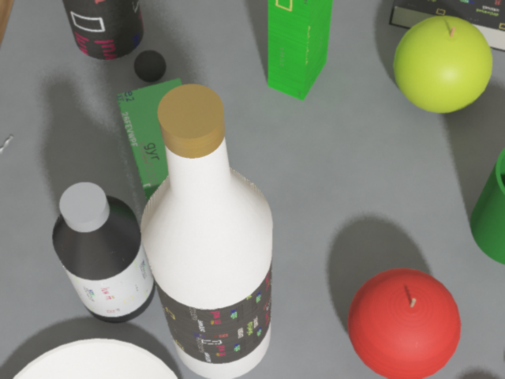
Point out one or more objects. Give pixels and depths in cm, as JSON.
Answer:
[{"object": "bottle", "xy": [208, 242], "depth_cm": 43.1}]

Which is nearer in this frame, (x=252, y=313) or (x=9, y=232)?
(x=252, y=313)

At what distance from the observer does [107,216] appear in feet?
1.746

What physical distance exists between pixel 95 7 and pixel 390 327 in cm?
36.4

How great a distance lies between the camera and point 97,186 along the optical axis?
0.529 metres

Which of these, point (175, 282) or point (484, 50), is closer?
point (175, 282)

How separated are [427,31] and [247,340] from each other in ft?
1.000

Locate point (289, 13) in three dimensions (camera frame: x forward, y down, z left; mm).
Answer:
(644, -139, -30)

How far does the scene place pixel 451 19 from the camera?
2.254ft

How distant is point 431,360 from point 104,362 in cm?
23.8

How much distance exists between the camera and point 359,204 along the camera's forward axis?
68.4 centimetres

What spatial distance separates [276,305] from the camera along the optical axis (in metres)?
0.642

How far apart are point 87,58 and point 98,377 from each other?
0.308 metres

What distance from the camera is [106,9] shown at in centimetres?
69.8

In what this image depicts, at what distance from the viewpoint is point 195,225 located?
42.4cm

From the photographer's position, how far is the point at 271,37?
0.680 m

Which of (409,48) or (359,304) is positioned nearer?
(359,304)

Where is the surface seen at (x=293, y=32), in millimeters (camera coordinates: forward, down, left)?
(661, -127, -33)
